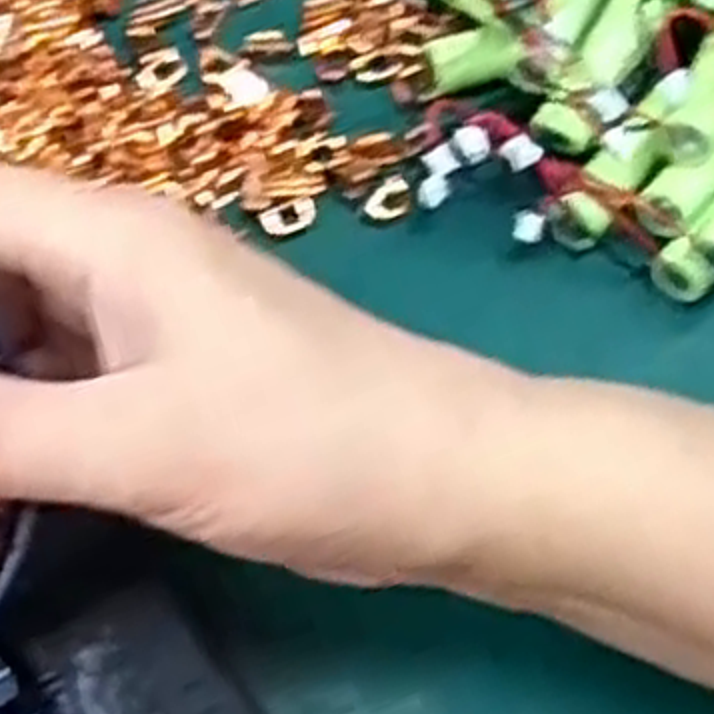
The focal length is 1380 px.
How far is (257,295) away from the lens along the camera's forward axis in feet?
0.791

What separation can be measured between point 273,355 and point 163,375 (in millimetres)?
19

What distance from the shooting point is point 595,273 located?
35.7cm

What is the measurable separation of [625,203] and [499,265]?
0.034 metres

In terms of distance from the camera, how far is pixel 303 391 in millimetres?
236

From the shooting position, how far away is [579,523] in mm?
246

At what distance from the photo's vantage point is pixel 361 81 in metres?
0.373

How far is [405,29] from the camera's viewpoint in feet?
1.238

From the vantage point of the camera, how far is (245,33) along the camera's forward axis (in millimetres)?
377

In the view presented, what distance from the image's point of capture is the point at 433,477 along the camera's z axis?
241 millimetres

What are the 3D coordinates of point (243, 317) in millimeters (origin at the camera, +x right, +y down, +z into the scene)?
(-20, -7, 238)

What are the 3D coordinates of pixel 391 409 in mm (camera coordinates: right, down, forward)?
(6, 9, 239)

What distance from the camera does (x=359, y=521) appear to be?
23.9cm

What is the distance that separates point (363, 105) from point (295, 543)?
16.5 centimetres

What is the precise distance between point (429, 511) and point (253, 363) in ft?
0.133

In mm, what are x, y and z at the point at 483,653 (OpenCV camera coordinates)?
(28, 67, 309)
